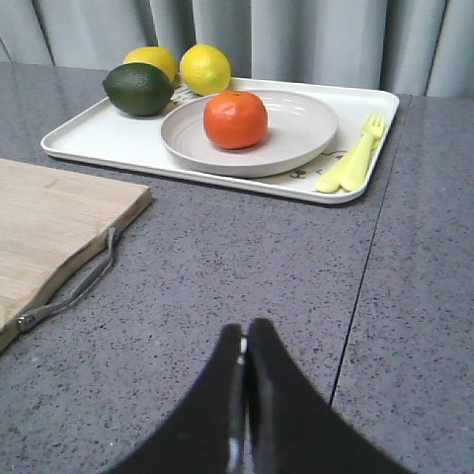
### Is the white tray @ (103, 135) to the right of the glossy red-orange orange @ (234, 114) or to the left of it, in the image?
Left.

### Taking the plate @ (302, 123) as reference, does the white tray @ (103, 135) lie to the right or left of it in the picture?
Left.

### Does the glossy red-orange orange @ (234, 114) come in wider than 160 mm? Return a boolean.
False

